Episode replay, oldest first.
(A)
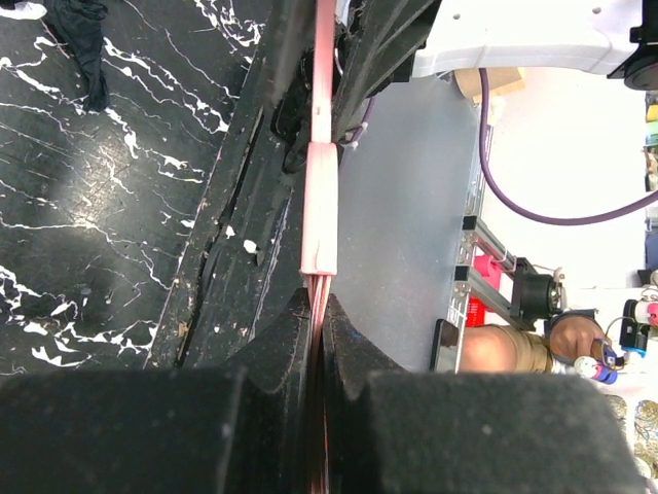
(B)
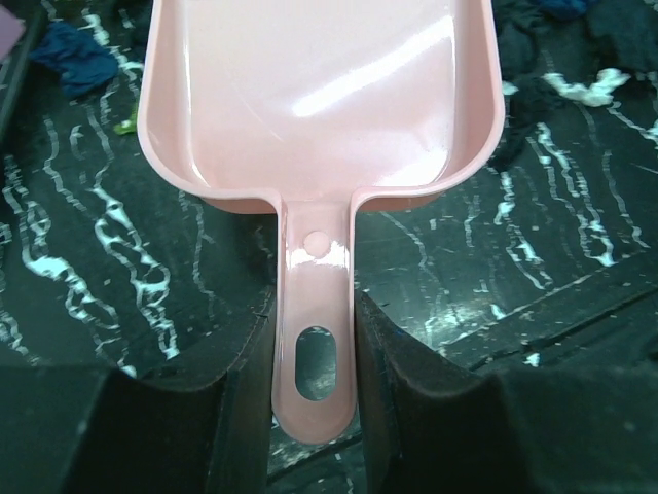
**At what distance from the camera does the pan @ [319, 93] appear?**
Its depth is about 7.0 inches.

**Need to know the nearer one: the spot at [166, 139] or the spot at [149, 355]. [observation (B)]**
The spot at [166, 139], by the look of it.

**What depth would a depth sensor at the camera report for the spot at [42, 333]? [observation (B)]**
Roughly 11.4 inches from the viewpoint.

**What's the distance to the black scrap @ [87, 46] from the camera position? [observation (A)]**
Roughly 11.7 inches.

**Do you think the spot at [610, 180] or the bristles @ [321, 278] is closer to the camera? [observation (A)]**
The bristles @ [321, 278], it seems.

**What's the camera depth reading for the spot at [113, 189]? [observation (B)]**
It's 12.0 inches away.

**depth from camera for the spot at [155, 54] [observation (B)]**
Roughly 6.2 inches from the viewpoint.

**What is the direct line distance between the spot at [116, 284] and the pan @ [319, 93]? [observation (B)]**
approx 8.5 inches

